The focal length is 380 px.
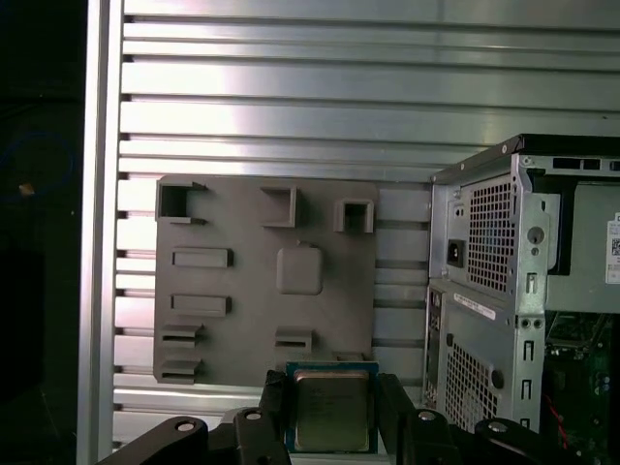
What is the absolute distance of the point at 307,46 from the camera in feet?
1.258

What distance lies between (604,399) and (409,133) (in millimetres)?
322

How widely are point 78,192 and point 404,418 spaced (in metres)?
1.380

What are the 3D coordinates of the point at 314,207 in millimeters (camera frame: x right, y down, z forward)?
(4, -29, 379)

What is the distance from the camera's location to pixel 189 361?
1.244ft

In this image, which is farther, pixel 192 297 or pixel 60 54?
pixel 60 54

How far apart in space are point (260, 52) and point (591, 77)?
33.4 cm

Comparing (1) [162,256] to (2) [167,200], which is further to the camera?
(1) [162,256]

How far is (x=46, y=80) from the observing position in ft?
4.028

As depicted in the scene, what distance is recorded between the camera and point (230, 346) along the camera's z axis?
383 mm

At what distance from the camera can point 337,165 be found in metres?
0.385

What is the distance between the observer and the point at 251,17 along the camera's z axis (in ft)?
1.259

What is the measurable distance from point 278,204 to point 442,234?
0.162 metres

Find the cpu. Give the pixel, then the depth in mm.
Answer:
(331, 418), 148 mm

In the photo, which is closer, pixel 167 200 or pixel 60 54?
pixel 167 200

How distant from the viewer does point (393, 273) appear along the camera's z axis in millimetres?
386

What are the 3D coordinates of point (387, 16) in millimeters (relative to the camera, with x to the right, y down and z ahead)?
(78, -221, 380)

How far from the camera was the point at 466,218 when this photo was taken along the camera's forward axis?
1.069 ft
